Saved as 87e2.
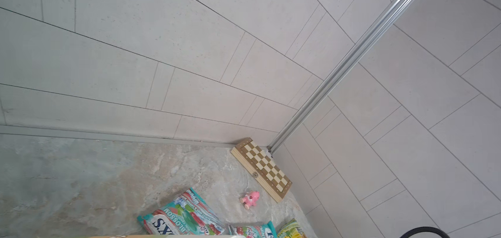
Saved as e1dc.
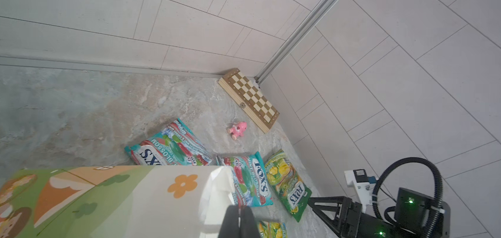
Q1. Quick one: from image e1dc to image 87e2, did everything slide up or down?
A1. down

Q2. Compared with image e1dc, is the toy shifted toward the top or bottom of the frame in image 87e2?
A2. bottom

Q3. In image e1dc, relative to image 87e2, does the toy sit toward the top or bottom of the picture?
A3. top

